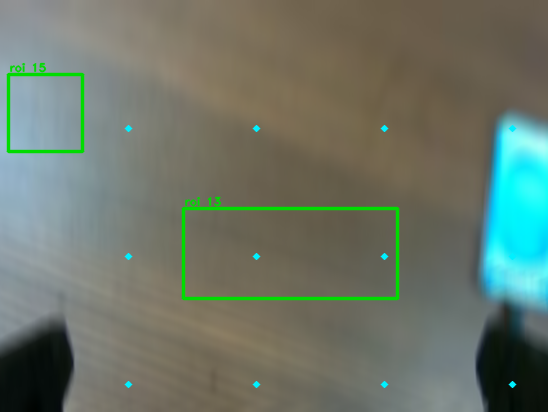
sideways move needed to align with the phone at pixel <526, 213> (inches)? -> Right by 8.0 inches.
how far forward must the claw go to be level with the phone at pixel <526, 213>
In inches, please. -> 9.0 inches.
